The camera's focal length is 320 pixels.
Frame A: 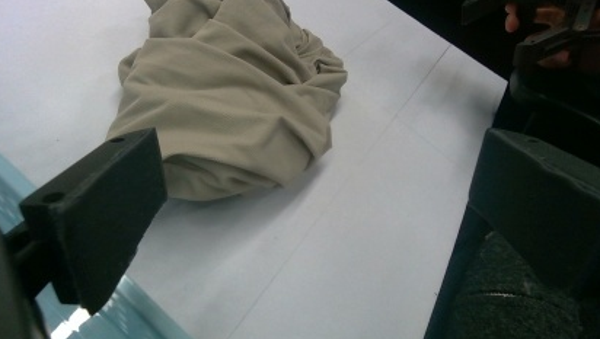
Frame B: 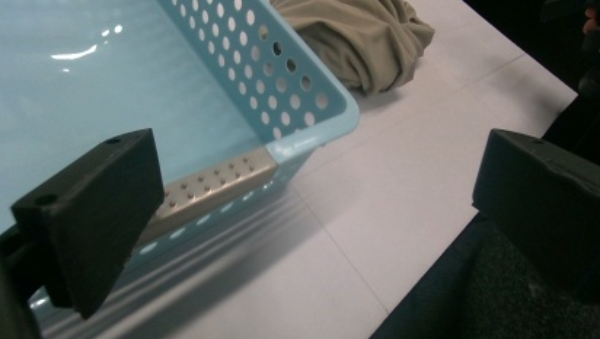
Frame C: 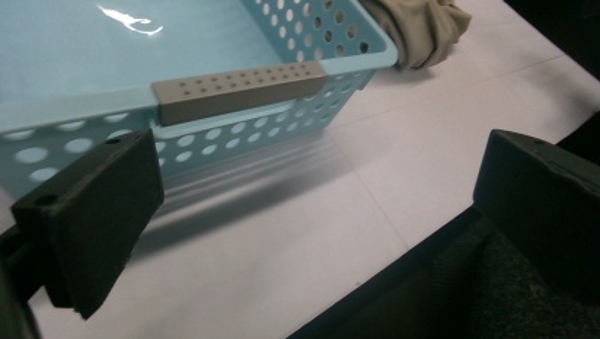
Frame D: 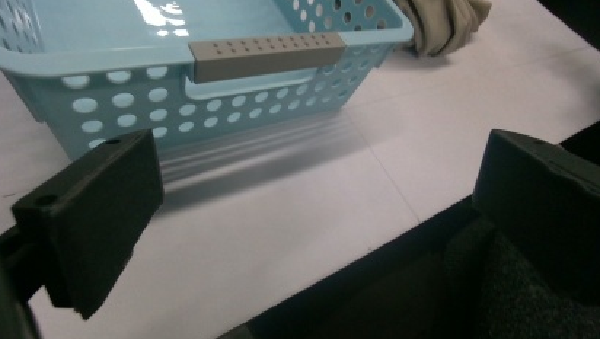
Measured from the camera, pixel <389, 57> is 324 mm away.
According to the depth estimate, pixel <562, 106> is 394 mm from the camera.
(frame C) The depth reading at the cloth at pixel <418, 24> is 289 mm.
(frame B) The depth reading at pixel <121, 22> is 250 mm.
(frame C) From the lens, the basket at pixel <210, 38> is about 259 mm away.
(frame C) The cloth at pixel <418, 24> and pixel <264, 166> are 203 mm apart.
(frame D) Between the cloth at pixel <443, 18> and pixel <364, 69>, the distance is 151 mm.
